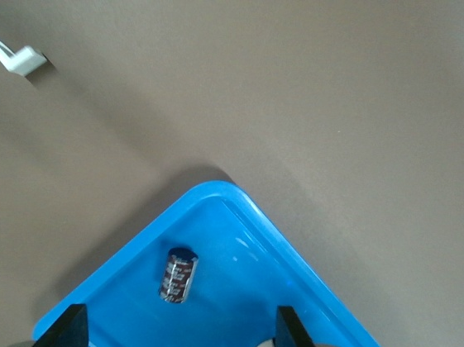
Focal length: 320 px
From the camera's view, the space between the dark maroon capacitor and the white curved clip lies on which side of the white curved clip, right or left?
right
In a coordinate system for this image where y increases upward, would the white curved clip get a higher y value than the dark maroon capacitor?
yes
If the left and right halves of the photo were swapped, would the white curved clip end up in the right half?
yes
